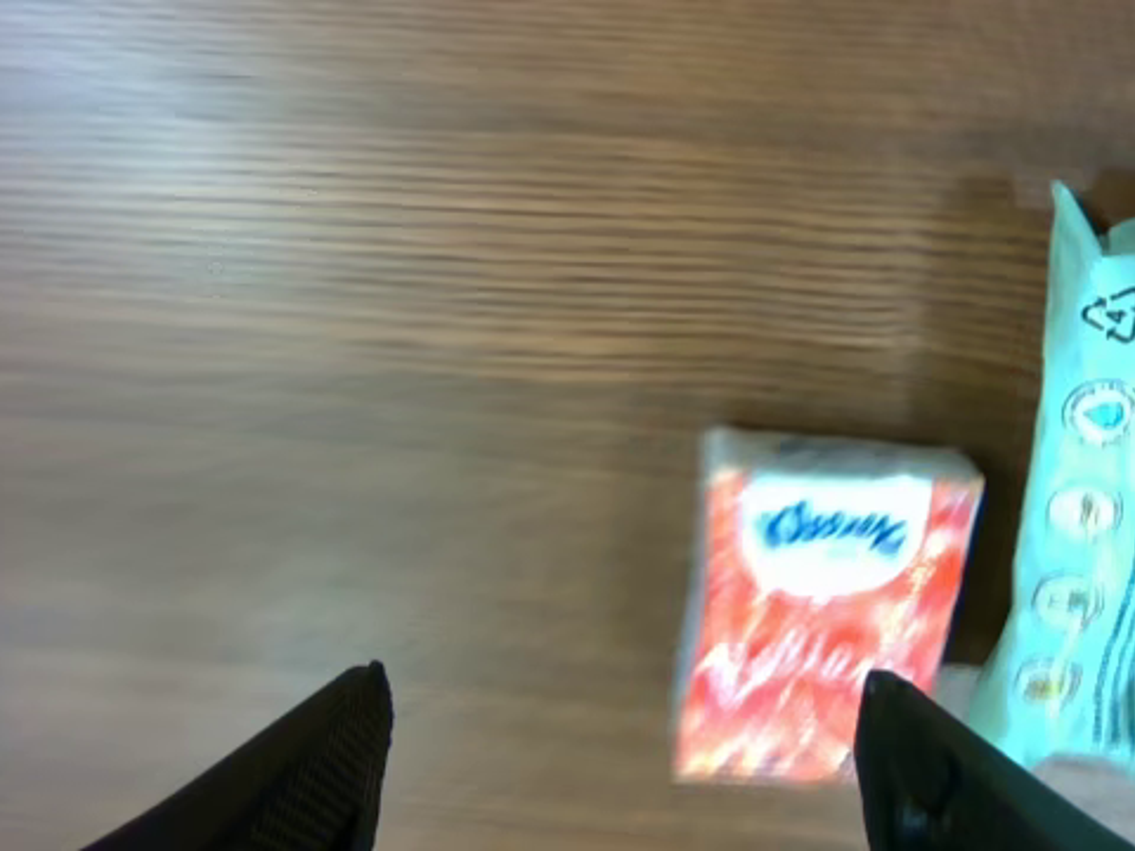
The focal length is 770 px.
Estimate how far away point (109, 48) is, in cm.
14.9
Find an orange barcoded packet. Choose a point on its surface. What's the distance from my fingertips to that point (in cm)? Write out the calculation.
Where the fingertips would meet: at (620, 704), depth ≈ 9.5 cm
Orange barcoded packet: at (835, 516), depth ≈ 14.7 cm
Ahead = object depth - fingertip depth = 14.7 - 9.5 = 5.2 cm
Right of the fingertips ≈ 4.1 cm
Down from the fingertips ≈ -1.7 cm
Total distance = sqrt(ahead^2 + right^2 + down^2) = sqrt(5.2^2 + 4.1^2 + (-1.7)^2) = 6.8 cm
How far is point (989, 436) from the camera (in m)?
0.164
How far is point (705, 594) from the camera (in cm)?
15.5
